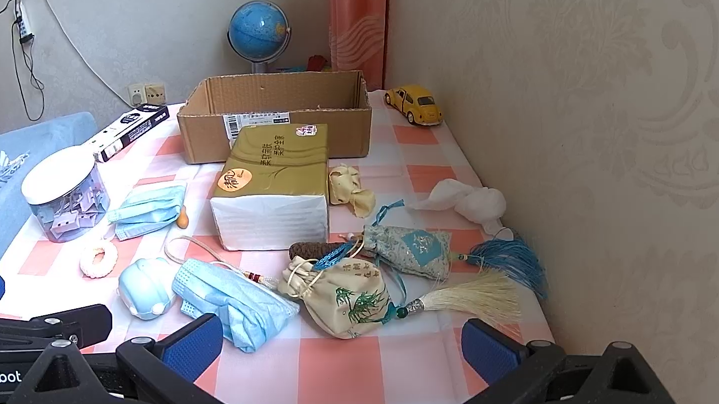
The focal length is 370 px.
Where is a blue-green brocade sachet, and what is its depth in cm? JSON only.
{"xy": [411, 251], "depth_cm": 29.2}
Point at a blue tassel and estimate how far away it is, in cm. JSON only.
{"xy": [516, 261], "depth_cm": 30.6}
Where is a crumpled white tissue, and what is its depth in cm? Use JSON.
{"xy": [466, 198], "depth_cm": 33.9}
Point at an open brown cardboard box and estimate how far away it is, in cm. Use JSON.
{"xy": [277, 93], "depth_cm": 50.3}
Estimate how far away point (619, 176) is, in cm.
19.1
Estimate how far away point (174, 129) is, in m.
0.52
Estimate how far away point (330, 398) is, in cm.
22.1
